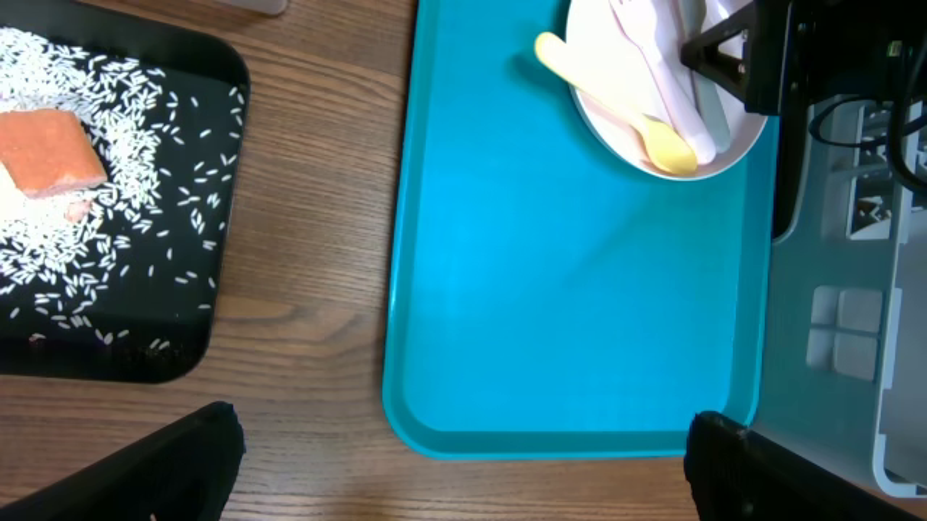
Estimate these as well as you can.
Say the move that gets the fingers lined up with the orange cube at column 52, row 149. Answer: 21.4 cm left, 1.8 cm up
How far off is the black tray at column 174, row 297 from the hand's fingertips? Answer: 25.0 cm
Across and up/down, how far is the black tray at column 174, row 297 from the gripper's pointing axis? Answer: 17.2 cm left, 6.8 cm down
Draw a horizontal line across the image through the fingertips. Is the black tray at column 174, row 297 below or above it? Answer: above
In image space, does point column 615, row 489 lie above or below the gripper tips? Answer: below
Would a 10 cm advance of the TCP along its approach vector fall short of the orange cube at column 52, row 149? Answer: yes
